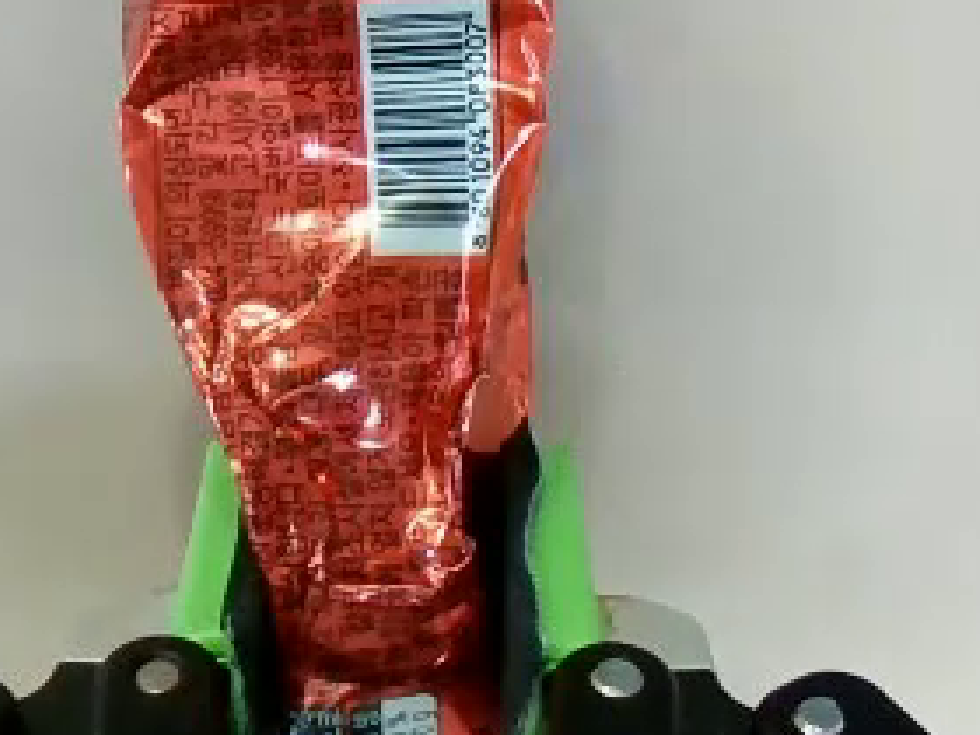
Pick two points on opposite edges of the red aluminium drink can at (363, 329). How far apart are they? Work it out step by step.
True size ≈ 3.8 cm
Edge pixels: (178, 322), (527, 336)
Apparent size = √((527 − 178)² + (336 − 322)²) = 349 px
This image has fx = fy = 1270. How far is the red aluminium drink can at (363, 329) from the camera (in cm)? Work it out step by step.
Distance = focal length × true size ÷ apparent size = 1270 × 3.8 ÷ 349 = 13.8 cm
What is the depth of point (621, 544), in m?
0.181
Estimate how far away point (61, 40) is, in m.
0.171
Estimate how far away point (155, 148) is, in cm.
13.2
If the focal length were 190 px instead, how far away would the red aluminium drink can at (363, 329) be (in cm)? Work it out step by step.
Distance = focal length × true size ÷ apparent size = 190 × 3.8 ÷ 349 = 2.1 cm
